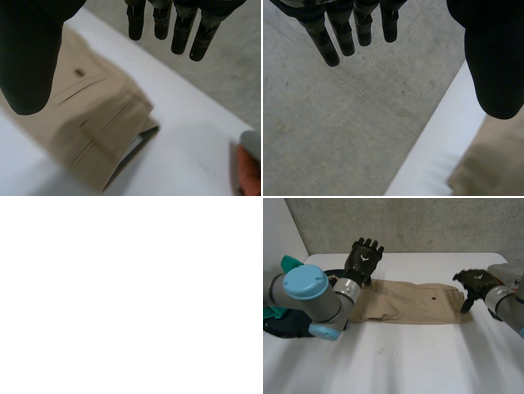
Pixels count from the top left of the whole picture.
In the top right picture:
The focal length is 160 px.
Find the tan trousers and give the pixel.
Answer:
[496, 163]

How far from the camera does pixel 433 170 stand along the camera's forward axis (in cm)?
38.8

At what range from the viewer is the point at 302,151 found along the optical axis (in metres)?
0.509

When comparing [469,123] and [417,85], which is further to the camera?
[417,85]

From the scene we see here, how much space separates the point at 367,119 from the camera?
1.905ft

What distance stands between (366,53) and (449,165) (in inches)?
18.99

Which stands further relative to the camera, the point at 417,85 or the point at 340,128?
the point at 417,85

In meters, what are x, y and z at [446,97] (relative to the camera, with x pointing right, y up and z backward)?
(0.210, 0.008, -0.642)

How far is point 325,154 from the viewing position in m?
0.524

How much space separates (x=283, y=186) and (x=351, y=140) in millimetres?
234

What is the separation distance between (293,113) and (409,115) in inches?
15.91

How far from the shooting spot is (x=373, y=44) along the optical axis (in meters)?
0.641

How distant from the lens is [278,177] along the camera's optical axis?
480mm

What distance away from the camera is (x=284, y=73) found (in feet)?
1.760

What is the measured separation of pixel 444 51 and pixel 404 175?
55.0 centimetres

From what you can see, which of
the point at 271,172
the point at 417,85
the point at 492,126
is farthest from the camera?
the point at 417,85

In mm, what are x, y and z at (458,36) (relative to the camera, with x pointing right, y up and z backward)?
(309, 304, -765)

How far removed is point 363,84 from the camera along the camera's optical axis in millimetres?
601
